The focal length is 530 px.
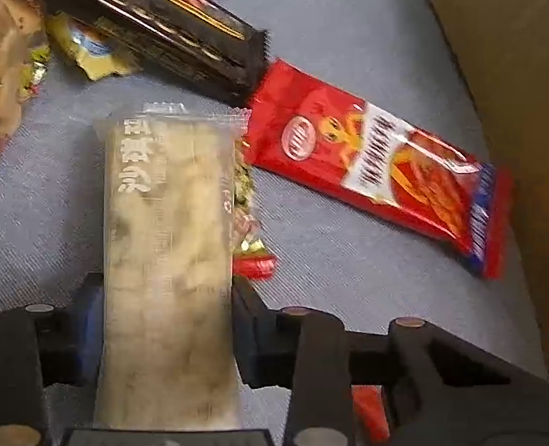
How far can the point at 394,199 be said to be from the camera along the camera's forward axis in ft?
0.760

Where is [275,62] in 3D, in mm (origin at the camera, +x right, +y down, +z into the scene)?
(2, -78, 250)

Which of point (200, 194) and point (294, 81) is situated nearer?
point (200, 194)

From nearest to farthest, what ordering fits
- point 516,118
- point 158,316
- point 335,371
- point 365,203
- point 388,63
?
point 335,371
point 158,316
point 365,203
point 516,118
point 388,63

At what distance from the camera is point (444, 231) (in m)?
0.234

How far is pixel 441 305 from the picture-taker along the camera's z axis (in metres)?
0.226

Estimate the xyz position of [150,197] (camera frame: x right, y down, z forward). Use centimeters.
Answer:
(-3.3, -0.7, 13.6)

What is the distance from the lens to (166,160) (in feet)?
0.454

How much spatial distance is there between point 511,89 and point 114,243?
0.757 feet

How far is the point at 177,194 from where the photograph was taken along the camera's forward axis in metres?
0.138

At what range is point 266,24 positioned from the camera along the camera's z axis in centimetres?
26.9

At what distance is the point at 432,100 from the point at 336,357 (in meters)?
0.229

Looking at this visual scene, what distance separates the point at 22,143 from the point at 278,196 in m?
0.110

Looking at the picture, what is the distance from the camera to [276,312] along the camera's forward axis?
11.5cm

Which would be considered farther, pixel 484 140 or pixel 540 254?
pixel 484 140

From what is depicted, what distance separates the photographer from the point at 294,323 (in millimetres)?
109

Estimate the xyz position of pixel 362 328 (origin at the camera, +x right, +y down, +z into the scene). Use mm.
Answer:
(36, 43, 209)

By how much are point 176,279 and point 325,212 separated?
106 mm

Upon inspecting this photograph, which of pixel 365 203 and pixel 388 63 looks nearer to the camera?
pixel 365 203

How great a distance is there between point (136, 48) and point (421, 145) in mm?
143

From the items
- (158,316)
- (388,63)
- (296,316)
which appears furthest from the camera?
(388,63)

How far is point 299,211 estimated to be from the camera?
0.222 metres

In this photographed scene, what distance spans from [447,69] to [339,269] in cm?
16.3
